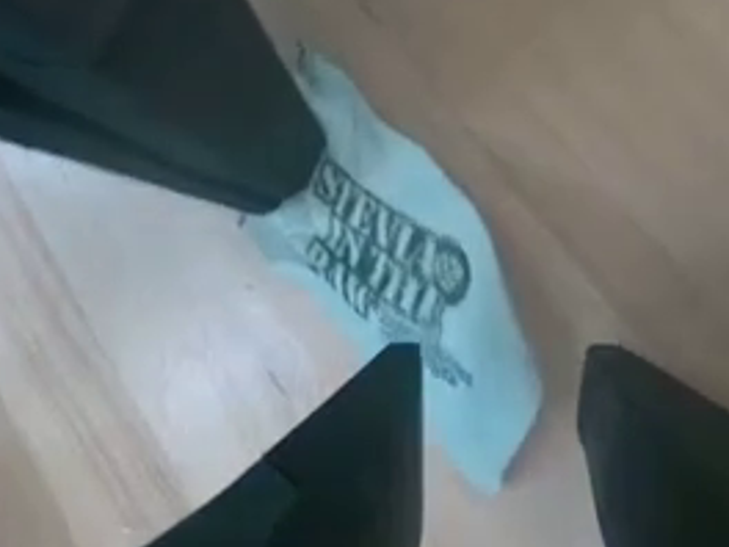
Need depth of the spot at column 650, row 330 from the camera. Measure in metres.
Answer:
0.095 metres
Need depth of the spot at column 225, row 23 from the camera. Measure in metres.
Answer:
0.122 metres
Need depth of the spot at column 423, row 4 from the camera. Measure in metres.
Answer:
0.111 metres
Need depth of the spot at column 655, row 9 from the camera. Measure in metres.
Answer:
0.090 metres
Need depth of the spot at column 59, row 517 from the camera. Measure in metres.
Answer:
0.193 metres
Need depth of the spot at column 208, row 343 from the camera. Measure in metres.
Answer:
0.152 metres
